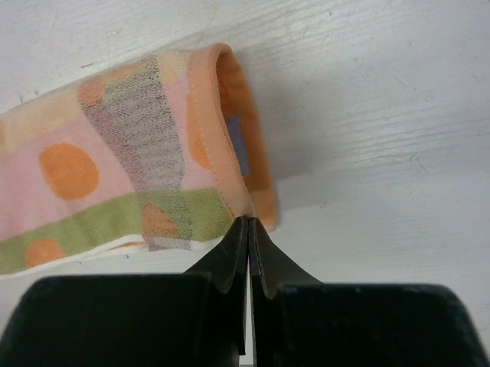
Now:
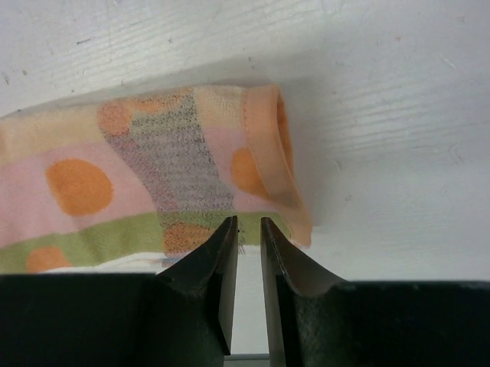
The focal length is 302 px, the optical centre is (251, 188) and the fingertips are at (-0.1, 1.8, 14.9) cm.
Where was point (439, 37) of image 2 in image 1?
[391, 58]
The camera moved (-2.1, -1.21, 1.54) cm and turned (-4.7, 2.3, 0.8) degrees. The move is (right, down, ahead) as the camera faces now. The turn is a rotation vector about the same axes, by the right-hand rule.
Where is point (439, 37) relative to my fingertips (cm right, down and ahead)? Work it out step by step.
Same point in image 1: (391, 58)
Lens distortion: small
With the camera's turn undone = (391, 58) rotated by (4.7, -2.3, -0.8) degrees = (380, 28)
Parallax in x = 380 - 439 = -59 px
Pixels from centre = 380 - 251 = 129 px
Depth = (focal length * move right - pixels from centre * move ahead) / parallax = (302 * (-2.1) - 129 * 1.54) / (-59) = (-634.2 - 198.66) / (-59) = -832.86 / (-59) = 14.1 cm
Right of the camera = (x - centre x) * depth / focal length = (439 - 251) * 14.1 / 302 = 8.8 cm
Down from the camera = (y - centre y) * depth / focal length = (37 - 188) * 14.1 / 302 = -7.0 cm
From the fingertips = (right, down, depth) - fingertips = (8.8, -7.0, 14.1) - (-0.1, 1.8, 14.9) = (8.9, -8.8, -0.8) cm
If I closed now, would that point be between the fingertips? no
